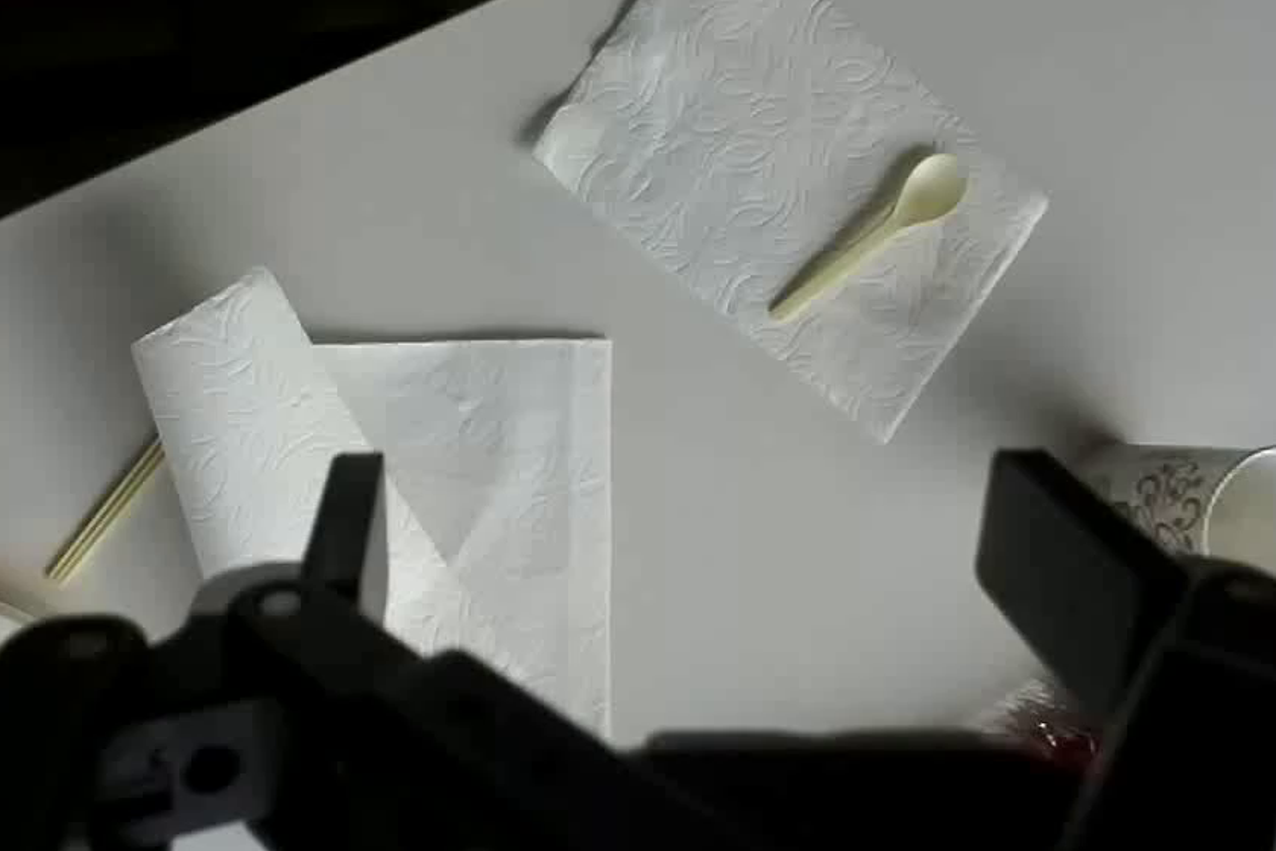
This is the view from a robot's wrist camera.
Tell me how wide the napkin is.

Approximately 7.1 inches.

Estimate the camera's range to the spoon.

Approximately 25.4 inches.

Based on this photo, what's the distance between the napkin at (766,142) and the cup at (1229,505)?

Approximately 13.2 inches.

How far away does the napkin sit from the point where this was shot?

Approximately 24.8 inches.

